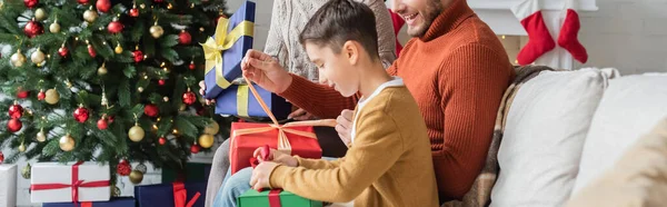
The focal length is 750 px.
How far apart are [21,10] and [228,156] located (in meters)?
1.37

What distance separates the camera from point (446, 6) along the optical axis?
1757 mm

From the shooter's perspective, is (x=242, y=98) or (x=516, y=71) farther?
(x=242, y=98)

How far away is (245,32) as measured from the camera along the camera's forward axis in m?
1.83

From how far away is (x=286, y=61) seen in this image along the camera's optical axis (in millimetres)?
2574

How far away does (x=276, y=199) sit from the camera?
4.57ft

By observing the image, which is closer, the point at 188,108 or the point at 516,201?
the point at 516,201

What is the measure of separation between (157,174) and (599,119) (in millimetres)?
2657

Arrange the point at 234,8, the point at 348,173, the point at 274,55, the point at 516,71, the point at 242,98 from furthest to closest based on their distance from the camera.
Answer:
the point at 234,8 > the point at 274,55 > the point at 242,98 > the point at 516,71 > the point at 348,173

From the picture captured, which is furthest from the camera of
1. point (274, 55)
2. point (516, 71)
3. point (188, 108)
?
point (188, 108)

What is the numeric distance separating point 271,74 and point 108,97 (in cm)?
127

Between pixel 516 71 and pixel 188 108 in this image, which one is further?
pixel 188 108

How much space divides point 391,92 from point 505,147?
0.28 m

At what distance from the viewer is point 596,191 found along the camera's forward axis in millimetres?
857

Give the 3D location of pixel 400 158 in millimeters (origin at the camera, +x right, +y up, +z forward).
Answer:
(126, -103, 1414)

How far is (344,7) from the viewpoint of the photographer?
1.49 metres

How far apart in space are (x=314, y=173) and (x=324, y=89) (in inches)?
29.5

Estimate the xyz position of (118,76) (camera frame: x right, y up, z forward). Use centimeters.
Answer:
(-85, 11, 297)

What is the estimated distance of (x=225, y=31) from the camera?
1976 mm

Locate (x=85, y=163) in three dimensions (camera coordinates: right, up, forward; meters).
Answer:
(-0.97, -0.23, 2.95)

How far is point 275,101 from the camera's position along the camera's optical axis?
2.16 metres

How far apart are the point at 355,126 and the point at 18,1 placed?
6.37 ft

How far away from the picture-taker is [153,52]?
2.95 metres
